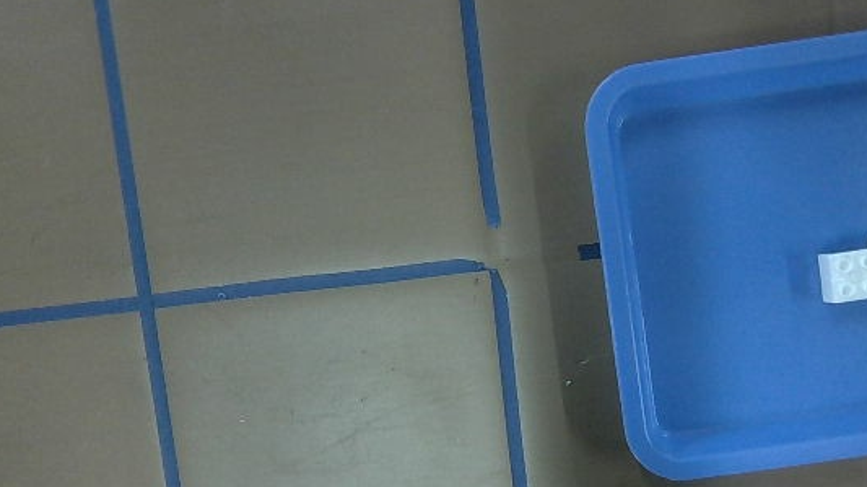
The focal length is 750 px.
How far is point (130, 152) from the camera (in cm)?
50.8
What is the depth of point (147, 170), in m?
0.508
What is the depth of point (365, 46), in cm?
49.9
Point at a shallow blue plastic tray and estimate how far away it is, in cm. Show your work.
Pixel: (744, 165)
Endpoints: (803, 41), (859, 454)
Size in the image = √((859 - 803)² + (454 - 41)²) = 417 px
True size ≈ 26.3 cm
Depth = focal length · true size / size in the image = 750 · 26.3 / 417 = 47.3 cm
